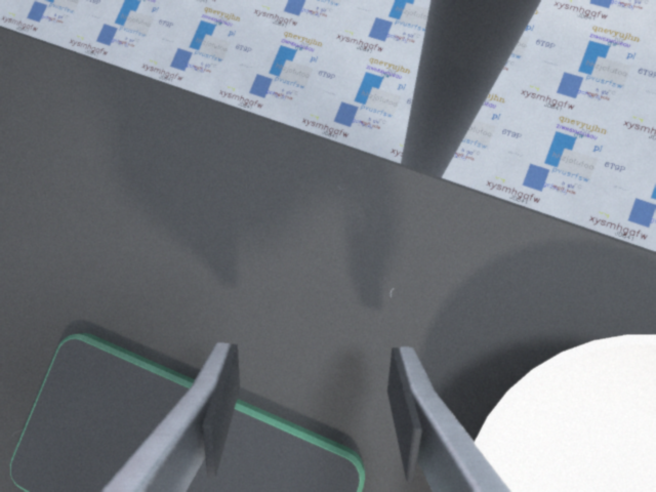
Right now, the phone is 9.6 cm from the gripper tips.
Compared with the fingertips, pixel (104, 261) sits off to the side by 10.4 cm to the left.
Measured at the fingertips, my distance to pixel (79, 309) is 12.9 cm.
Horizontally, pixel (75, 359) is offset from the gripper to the left.
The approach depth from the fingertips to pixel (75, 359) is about 3.8 cm.
